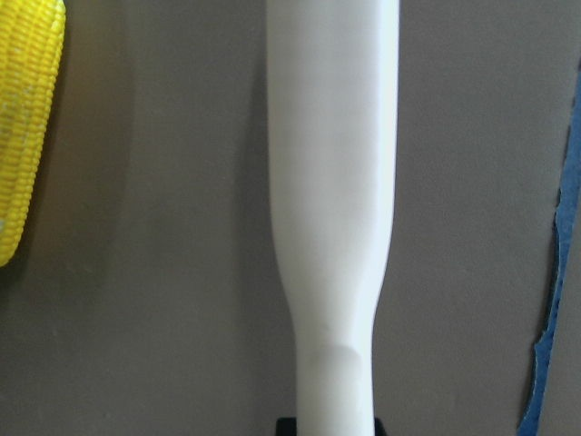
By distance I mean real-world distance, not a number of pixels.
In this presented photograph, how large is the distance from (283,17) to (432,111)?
4.65 inches

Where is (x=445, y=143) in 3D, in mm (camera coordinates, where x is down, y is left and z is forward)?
(-39, -82, 224)

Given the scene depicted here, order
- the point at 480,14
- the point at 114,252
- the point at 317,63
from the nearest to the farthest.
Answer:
the point at 317,63, the point at 480,14, the point at 114,252

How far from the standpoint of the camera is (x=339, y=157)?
0.13m

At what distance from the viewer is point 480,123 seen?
22.2 centimetres

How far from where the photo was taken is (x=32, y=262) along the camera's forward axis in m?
0.25

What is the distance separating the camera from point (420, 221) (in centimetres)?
22.6

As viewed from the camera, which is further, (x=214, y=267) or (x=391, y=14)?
(x=214, y=267)

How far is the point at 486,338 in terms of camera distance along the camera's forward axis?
8.83 inches

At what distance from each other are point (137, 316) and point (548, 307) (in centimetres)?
22.7

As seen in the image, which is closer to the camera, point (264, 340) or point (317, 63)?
point (317, 63)

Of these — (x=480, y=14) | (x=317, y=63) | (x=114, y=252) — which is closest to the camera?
(x=317, y=63)

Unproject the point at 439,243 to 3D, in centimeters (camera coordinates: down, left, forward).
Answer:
(1.5, -8.0, 22.6)

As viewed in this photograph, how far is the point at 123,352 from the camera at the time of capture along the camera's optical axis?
0.25 metres

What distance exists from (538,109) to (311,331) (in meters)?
0.18

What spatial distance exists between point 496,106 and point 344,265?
15.0cm

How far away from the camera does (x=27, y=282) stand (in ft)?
0.83

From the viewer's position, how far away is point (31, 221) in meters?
0.25

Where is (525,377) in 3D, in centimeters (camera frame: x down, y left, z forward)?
(8.5, -12.4, 22.2)

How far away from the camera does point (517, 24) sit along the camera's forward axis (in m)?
0.22

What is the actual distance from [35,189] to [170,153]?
3.39 inches

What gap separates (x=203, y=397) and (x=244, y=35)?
207 mm

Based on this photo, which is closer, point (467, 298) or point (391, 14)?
point (391, 14)
